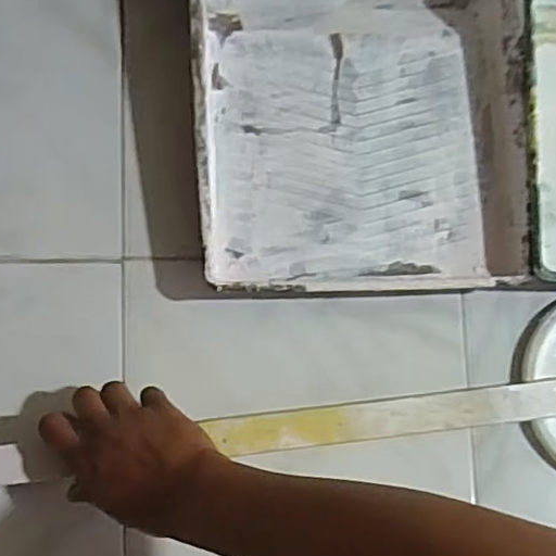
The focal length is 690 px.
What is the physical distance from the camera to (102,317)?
0.591 meters

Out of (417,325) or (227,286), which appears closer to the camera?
(227,286)

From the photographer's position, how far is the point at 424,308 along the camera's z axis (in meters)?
0.623

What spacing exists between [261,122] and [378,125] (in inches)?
4.09

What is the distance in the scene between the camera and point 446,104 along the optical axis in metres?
0.662

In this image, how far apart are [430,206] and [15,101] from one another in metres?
0.381

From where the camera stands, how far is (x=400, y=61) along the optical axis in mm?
674

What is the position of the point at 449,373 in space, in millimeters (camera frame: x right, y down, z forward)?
(149, 87, 602)

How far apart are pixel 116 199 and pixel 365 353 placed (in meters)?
0.255

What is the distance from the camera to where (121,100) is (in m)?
0.661

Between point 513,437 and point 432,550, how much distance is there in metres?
0.324

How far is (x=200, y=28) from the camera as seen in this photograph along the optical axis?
60.6cm

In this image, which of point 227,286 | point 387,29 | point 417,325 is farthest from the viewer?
point 387,29

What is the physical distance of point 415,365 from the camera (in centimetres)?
60.0

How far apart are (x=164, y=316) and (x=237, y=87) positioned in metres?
0.211

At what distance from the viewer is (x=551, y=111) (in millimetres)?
661

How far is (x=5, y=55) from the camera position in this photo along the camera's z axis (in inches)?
26.37

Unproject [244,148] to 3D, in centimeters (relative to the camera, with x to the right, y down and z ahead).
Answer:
(-2.9, -10.4, 62.5)

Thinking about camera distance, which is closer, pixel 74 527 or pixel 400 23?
pixel 74 527

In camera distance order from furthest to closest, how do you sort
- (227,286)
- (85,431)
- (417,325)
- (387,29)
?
1. (387,29)
2. (417,325)
3. (227,286)
4. (85,431)

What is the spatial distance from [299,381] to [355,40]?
1.020 ft

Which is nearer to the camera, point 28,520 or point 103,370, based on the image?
point 28,520

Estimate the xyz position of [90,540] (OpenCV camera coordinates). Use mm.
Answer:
(-151, 212, 522)
